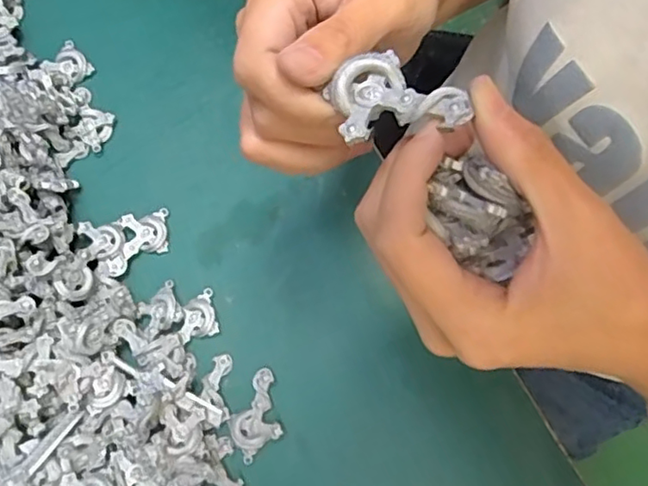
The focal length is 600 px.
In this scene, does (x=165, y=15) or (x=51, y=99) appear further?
(x=165, y=15)

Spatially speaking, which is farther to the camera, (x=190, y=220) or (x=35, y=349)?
(x=190, y=220)

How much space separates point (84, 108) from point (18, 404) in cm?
19.5

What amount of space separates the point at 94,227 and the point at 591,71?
0.311 meters

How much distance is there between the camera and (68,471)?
1.133 ft

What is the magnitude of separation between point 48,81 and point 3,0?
8.5cm

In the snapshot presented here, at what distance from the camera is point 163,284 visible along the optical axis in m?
0.390

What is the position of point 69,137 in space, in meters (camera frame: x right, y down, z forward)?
(-0.172, -0.071, 0.413)

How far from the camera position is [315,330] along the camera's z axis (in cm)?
37.7

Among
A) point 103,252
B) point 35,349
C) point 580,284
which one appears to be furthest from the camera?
point 103,252

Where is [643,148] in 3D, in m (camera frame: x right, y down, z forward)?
(0.121, -0.036, 0.222)

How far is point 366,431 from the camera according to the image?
1.197 feet

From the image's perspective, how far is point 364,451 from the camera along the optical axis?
363mm

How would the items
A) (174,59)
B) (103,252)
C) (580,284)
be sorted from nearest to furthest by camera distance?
(580,284) → (103,252) → (174,59)

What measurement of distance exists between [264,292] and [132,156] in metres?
0.132

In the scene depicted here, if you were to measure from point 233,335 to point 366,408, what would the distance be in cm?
9.3

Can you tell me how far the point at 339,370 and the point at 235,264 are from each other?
9.6 cm

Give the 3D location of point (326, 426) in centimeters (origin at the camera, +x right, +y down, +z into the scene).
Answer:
(0.2, 10.9, 36.5)

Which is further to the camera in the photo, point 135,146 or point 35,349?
point 135,146

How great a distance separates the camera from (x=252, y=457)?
360 mm

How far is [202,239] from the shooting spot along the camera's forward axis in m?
0.399

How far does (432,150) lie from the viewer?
0.174m

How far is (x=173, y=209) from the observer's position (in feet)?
1.320
